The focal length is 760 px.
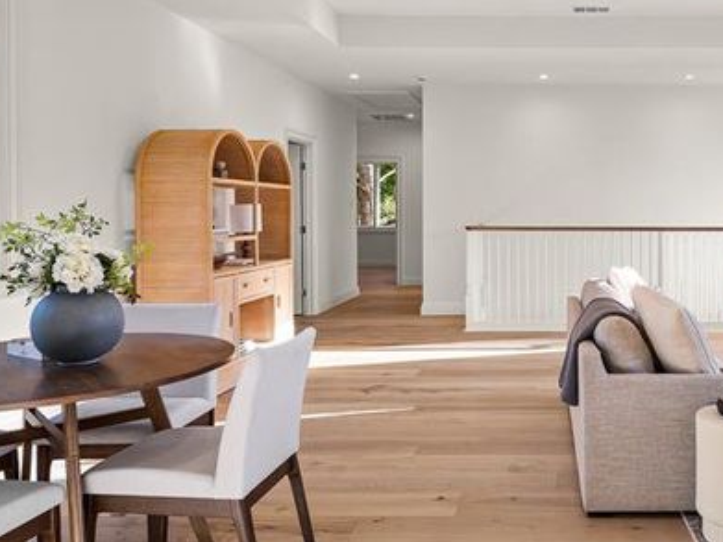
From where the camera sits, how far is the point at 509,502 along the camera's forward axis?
323 centimetres

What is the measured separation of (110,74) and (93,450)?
288 cm

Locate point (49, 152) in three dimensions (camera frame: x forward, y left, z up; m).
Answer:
(4.56, 1.60, 0.66)

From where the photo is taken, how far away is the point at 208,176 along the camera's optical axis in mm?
5209

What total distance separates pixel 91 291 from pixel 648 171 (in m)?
6.82

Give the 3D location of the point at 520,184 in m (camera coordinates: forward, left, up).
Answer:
(8.41, -1.82, 0.99)

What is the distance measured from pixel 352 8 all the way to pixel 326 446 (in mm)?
3877

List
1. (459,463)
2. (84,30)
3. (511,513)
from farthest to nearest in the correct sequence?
(84,30) → (459,463) → (511,513)

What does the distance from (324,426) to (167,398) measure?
1.28 meters

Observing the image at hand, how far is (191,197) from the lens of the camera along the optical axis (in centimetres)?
526

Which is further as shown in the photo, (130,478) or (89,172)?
(89,172)

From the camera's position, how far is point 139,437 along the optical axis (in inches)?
120

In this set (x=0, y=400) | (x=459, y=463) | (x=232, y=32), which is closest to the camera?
(x=0, y=400)

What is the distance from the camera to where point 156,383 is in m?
2.41

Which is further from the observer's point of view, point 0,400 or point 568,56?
point 568,56

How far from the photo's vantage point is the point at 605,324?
3.07 meters

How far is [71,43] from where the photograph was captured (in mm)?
4711

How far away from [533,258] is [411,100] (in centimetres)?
369

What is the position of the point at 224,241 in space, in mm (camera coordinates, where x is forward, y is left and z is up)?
(5998, 932, 238)

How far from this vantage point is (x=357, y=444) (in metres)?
4.16

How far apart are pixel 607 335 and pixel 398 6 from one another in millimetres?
4185

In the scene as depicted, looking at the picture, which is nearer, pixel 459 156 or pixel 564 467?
pixel 564 467

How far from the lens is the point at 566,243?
740cm
